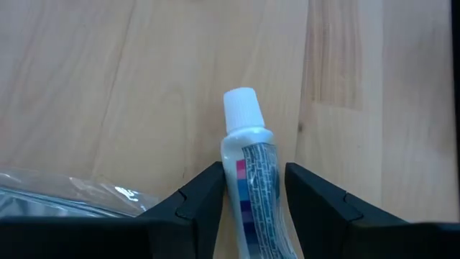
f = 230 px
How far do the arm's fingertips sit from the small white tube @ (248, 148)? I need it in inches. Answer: 0.8
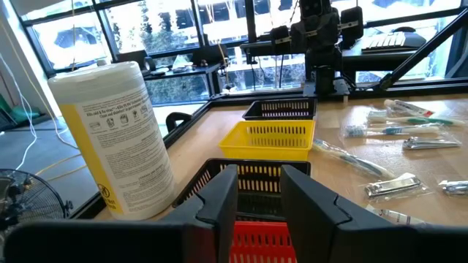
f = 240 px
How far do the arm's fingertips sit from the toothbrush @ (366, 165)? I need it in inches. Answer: 12.9
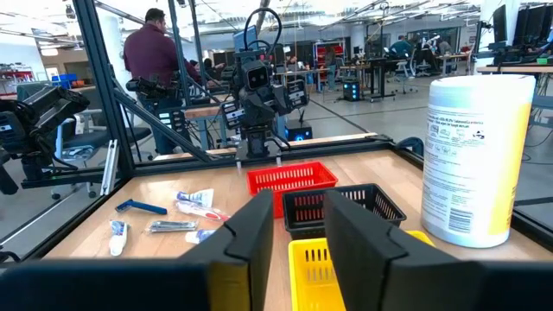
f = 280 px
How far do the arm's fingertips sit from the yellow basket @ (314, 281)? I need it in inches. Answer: 10.2
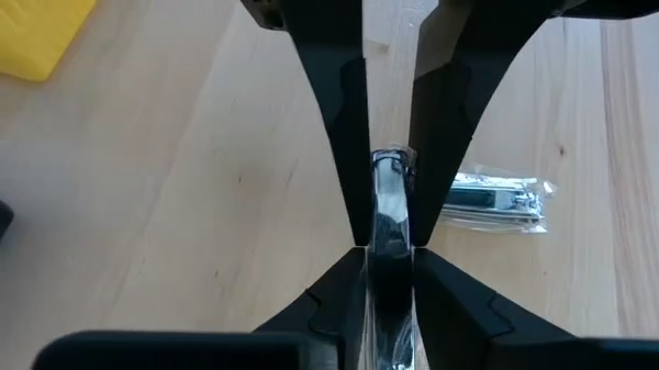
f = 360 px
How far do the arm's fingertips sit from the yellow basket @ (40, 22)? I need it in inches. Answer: 7.4
